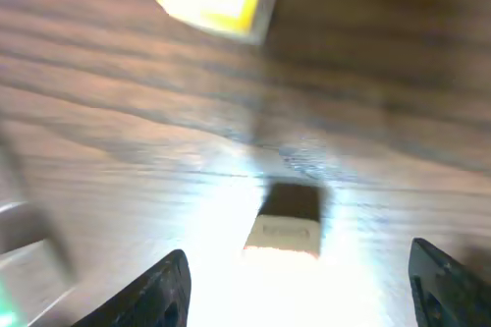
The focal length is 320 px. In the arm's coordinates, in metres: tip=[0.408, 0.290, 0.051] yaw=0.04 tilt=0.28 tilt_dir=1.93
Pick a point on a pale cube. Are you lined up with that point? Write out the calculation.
Pale cube: pixel (287, 223)
Where the gripper would land: (299, 231)
Offset right in the picture ~ -0.007 m
Offset up in the picture ~ -0.002 m
Picture right, in the arm's axes = (cos(yaw), sin(yaw)) = (cos(0.04), sin(0.04)) = (0.999, 0.040)
Picture up, in the arm's axes = (-sin(yaw), cos(yaw)) = (-0.040, 0.999)
Move = offset right * picture right + offset up * picture up = -0.007 * (0.999, 0.040) + (-0.002) * (-0.040, 0.999) = (-0.007, -0.002) m
Goal = tip + move = (0.408, 0.290) + (-0.007, -0.002) = (0.401, 0.288) m
Distance to move = sqrt((-0.007)**2 + (-0.002)**2) = 0.007 m
Lined up (within 0.02 m)? 0.007 < 0.02, so yes
